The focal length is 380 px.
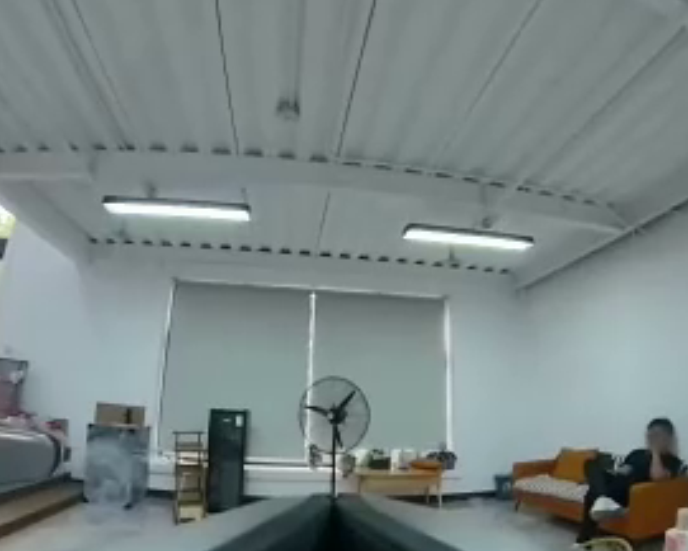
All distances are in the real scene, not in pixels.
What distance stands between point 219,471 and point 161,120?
3.000 metres

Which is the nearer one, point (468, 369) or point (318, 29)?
point (318, 29)

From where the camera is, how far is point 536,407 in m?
4.086

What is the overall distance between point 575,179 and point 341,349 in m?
2.962

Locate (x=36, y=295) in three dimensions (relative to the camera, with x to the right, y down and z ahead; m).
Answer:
(-3.720, 0.174, 3.906)

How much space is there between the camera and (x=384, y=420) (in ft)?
13.642

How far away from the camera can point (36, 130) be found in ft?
7.285

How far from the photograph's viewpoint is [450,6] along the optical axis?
1.528 metres

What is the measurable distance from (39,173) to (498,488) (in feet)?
17.803

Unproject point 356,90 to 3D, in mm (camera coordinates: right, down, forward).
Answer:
(71, -1048, 2074)

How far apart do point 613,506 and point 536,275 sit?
2814mm

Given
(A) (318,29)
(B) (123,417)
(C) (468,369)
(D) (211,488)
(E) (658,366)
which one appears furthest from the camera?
(C) (468,369)

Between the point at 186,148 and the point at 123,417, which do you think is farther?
the point at 123,417

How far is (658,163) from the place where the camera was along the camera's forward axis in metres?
2.364

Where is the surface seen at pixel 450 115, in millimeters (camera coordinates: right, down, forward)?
(642, -977, 2219)

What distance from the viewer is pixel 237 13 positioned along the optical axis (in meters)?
1.589

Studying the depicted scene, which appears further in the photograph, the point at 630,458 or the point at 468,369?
the point at 468,369

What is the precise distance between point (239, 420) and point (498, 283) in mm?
3551

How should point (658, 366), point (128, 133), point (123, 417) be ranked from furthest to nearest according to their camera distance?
1. point (123, 417)
2. point (658, 366)
3. point (128, 133)

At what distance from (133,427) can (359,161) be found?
10.395 ft

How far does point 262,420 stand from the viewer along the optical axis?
3980 millimetres

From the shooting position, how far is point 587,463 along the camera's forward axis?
2.487 metres

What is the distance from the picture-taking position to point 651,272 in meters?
2.791
